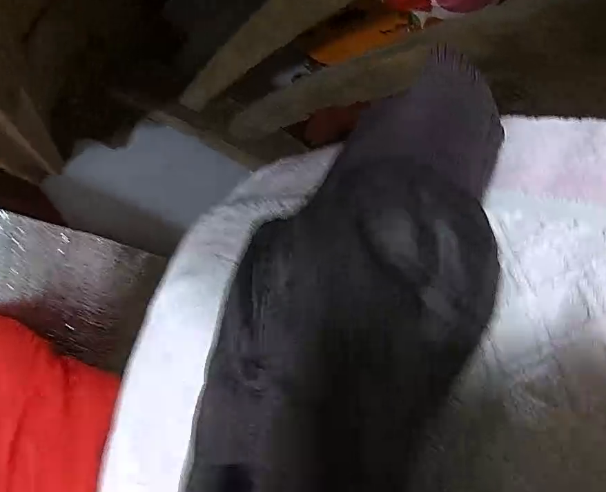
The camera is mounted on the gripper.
[request] hey which is further back, point (599, 146) or point (208, 279)
A) point (599, 146)
B) point (208, 279)
[reply] B
[request] What's the distance between point (174, 426) and point (599, 146)?
A) 20.1 cm
B) 12.9 cm
C) 31.4 cm
[reply] C
[request] Figure out whether point (301, 10) or point (221, 62) is nearer the camera.
A) point (221, 62)
B) point (301, 10)
[reply] B
[request] depth check: point (527, 56) vs point (208, 76), which is farther
A) point (527, 56)
B) point (208, 76)
[reply] B
